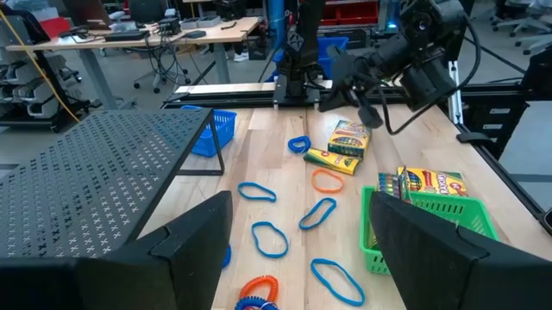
Question: What translation vector, in m, points from the camera to the orange coil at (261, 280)? Axes: x right, y up, z backward.
Answer: -0.021, -0.155, -0.352

